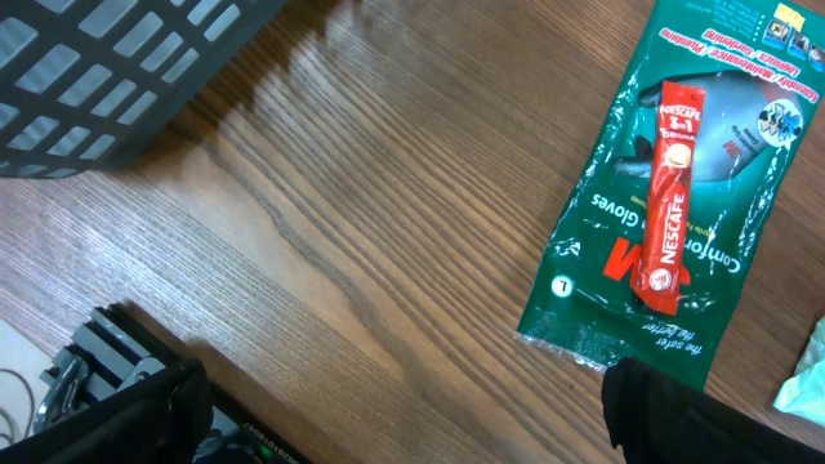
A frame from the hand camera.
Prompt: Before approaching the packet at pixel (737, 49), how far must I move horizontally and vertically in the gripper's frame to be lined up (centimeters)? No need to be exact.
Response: Right 22 centimeters and up 6 centimeters.

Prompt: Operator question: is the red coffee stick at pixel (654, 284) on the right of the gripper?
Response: Yep.

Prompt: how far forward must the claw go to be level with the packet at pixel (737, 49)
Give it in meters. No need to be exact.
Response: About 0.24 meters.

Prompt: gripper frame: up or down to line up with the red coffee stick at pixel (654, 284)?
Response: Down.

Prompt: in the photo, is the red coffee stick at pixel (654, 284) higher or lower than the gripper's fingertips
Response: Higher.

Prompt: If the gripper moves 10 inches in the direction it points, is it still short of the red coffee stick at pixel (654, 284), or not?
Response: Nope.

